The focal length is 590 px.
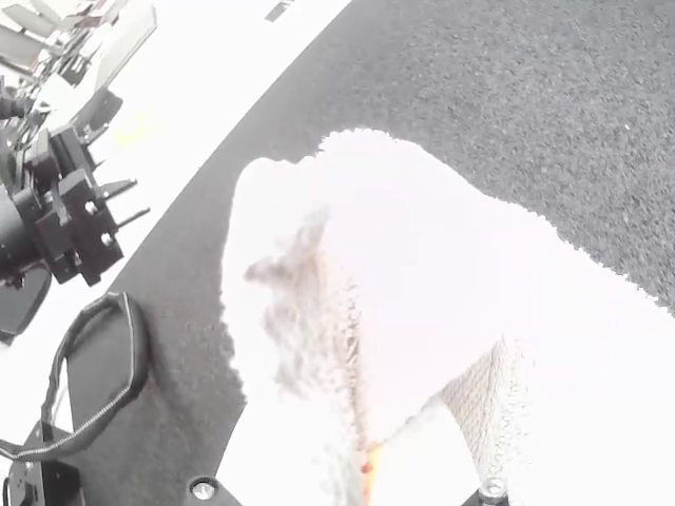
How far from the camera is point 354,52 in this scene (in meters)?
0.421

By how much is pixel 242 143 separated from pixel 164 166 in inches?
6.43

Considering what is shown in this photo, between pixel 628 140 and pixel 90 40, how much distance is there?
1.982 metres

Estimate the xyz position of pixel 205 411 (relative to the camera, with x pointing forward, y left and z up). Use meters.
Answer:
(0.339, 0.085, -0.091)

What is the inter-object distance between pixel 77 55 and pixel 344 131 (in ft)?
5.021

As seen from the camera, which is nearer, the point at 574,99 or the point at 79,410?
the point at 574,99

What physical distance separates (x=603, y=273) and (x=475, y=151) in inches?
4.23

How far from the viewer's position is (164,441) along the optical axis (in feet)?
1.162

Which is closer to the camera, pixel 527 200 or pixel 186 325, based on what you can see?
pixel 527 200

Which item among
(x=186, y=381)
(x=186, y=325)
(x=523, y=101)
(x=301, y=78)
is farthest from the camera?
(x=301, y=78)

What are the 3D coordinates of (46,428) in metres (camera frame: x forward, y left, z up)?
(0.433, 0.264, -0.146)

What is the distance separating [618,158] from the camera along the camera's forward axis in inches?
9.06

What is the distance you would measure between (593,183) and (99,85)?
1.175 meters

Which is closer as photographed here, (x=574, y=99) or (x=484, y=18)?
(x=574, y=99)

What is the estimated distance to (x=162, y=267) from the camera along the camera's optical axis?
46.2 centimetres

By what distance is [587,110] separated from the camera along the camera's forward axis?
25.3 centimetres

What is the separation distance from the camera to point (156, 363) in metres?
0.401

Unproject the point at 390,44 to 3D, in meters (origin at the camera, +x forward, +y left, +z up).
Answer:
(0.394, -0.033, 0.158)

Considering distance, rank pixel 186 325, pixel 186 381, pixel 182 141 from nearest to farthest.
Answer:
pixel 186 381, pixel 186 325, pixel 182 141

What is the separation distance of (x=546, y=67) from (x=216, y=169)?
293 millimetres

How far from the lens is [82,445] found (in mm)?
344

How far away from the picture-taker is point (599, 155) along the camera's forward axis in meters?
0.238

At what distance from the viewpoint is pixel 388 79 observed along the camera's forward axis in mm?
373
